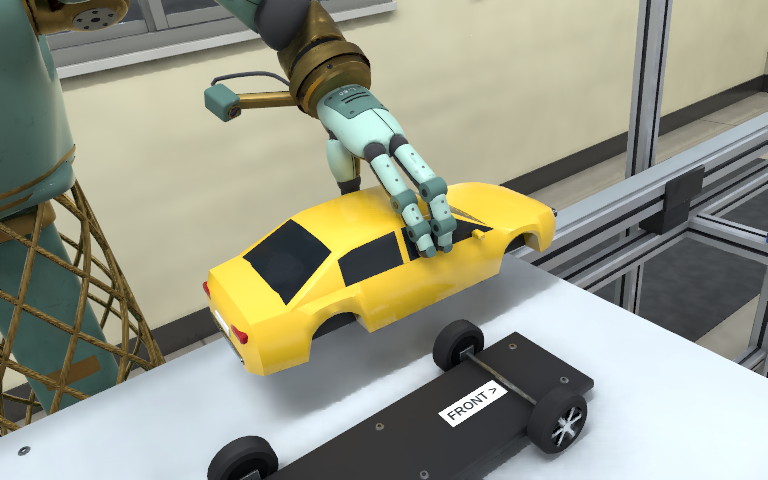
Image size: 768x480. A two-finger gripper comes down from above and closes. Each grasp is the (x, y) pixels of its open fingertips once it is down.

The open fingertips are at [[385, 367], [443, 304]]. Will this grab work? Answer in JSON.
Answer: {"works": false, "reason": "misses"}

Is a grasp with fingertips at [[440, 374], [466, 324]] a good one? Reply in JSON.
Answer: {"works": true}

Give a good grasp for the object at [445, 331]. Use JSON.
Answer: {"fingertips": [[445, 375], [486, 327]]}

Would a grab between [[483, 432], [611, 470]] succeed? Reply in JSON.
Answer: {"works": false, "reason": "slips"}

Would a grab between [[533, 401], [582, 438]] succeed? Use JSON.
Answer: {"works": true}

